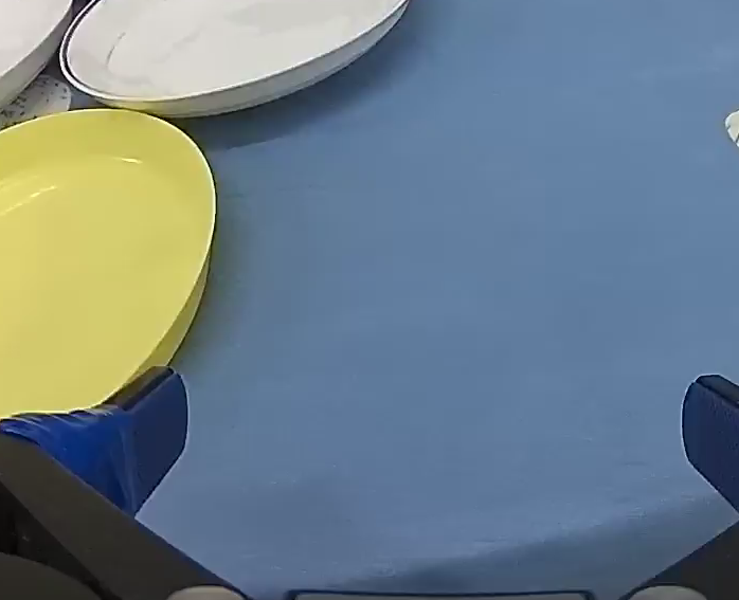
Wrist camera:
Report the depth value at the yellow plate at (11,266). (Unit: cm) 28
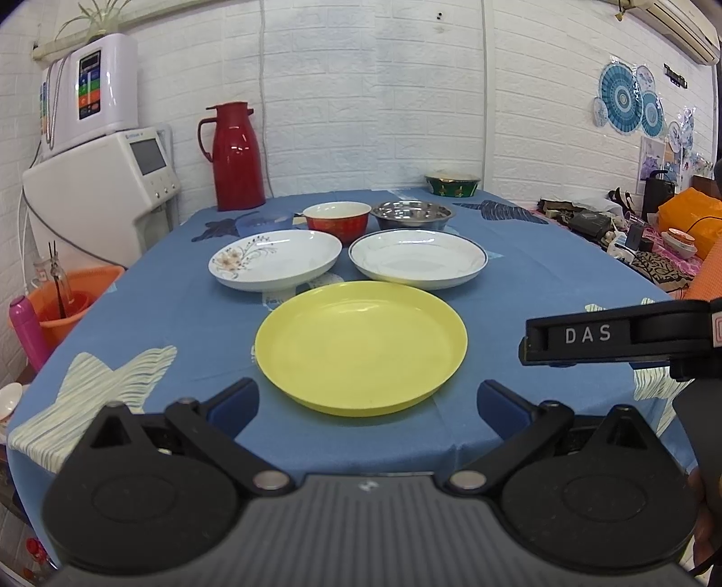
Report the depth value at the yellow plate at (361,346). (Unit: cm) 30
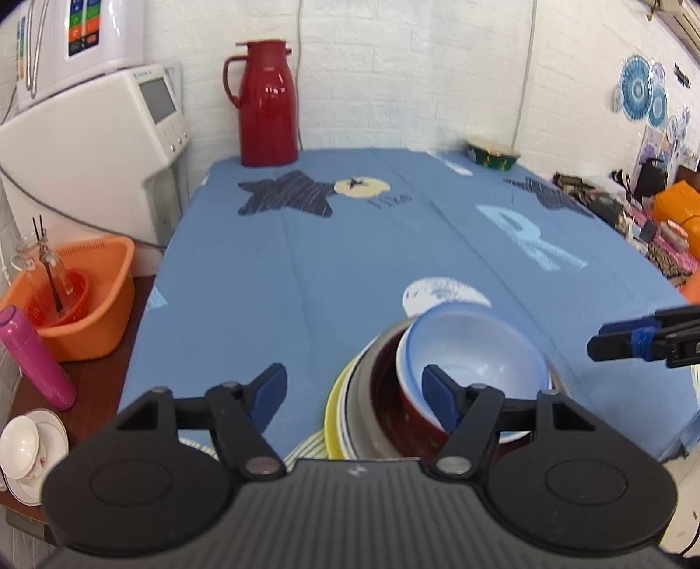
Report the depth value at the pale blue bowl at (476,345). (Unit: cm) 22
